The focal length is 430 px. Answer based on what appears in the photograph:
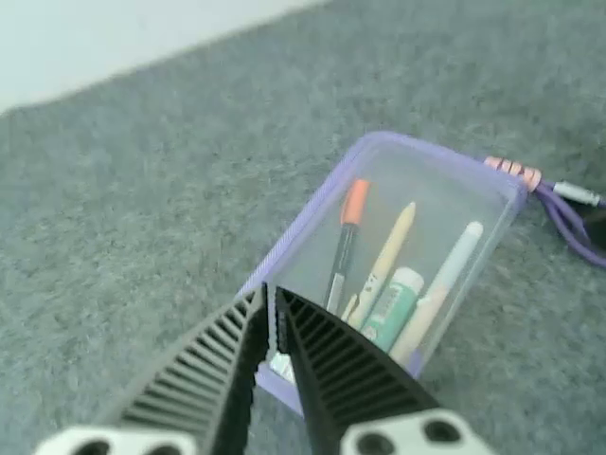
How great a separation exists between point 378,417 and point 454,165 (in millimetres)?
302

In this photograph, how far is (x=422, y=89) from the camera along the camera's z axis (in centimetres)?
40.6

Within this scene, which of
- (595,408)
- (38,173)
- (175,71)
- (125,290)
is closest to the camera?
(595,408)

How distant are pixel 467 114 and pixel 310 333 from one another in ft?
1.084

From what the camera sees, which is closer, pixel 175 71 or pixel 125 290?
pixel 125 290

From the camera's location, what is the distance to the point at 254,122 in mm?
404

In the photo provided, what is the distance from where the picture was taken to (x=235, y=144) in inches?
15.31

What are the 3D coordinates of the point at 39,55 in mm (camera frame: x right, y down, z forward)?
(-261, -172, 427)

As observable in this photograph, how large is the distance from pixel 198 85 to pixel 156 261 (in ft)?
0.689

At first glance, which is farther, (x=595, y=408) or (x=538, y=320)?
(x=538, y=320)

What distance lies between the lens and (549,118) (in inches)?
14.49

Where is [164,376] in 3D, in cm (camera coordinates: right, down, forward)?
(-2.9, 3.2, 9.1)

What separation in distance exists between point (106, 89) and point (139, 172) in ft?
0.460

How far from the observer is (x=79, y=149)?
0.407m

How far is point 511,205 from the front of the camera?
31.9 centimetres

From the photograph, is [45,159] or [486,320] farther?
[45,159]

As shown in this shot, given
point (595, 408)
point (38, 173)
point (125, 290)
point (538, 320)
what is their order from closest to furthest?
point (595, 408)
point (538, 320)
point (125, 290)
point (38, 173)

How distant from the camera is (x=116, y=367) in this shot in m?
0.281

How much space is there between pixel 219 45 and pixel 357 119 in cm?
20.2

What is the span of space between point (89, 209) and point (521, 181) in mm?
344

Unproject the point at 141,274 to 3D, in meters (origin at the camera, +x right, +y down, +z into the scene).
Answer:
(-0.119, 0.035, 0.319)

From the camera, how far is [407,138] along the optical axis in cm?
37.2

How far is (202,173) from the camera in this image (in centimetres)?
37.2
